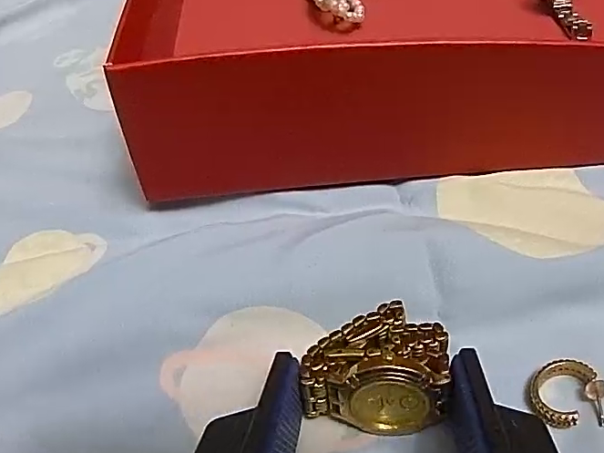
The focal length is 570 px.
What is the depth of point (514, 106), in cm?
15.0
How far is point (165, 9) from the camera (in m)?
0.186
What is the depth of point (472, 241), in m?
0.153
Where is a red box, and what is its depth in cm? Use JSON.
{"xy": [231, 88], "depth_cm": 12.8}
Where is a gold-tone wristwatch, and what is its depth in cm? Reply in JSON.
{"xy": [383, 376], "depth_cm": 11.6}
